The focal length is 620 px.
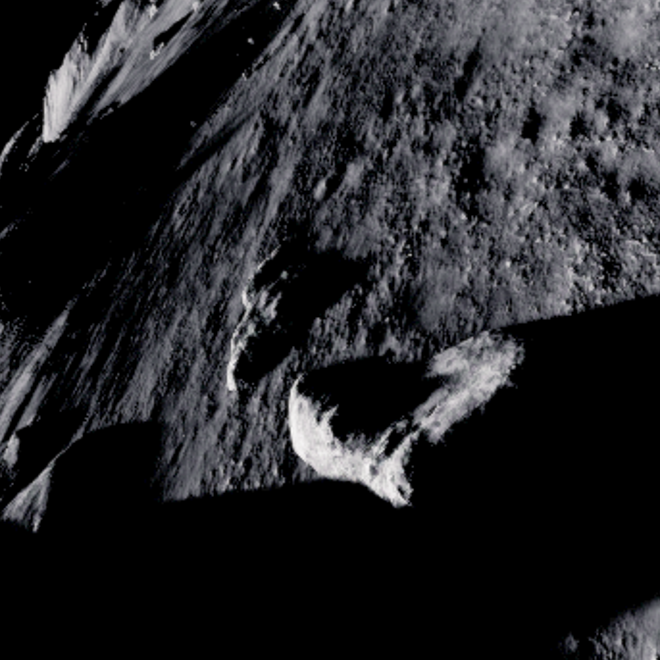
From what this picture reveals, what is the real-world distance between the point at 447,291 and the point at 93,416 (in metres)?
9.47

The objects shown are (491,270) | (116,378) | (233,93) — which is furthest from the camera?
(233,93)

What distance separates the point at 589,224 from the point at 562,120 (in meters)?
1.91

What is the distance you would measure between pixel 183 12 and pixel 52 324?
65219 millimetres

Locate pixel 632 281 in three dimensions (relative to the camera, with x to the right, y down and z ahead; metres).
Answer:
(2.86, -0.46, 5.51)

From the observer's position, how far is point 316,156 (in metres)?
12.5

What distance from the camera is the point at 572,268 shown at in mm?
6129

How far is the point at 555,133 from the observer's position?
7.37m

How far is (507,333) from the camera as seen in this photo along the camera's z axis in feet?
20.5

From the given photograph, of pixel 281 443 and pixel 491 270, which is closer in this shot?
pixel 491 270

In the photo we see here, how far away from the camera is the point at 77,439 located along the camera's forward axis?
1334 cm

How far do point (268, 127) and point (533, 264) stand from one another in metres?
10.9

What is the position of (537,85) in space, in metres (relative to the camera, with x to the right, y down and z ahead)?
(2.90, -3.41, 8.12)

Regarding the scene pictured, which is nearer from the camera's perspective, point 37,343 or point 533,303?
point 533,303

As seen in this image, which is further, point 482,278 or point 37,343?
point 37,343

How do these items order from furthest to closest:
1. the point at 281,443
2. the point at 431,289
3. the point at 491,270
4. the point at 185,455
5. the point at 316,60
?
the point at 316,60, the point at 185,455, the point at 281,443, the point at 431,289, the point at 491,270

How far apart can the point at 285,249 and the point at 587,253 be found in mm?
6196

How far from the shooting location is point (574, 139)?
706 cm

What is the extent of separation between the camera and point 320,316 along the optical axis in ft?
30.4

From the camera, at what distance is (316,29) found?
56.9 feet

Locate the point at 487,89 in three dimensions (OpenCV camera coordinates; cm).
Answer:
(243, -370, 902)

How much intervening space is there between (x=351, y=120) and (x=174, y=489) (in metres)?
7.60

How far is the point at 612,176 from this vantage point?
633 centimetres
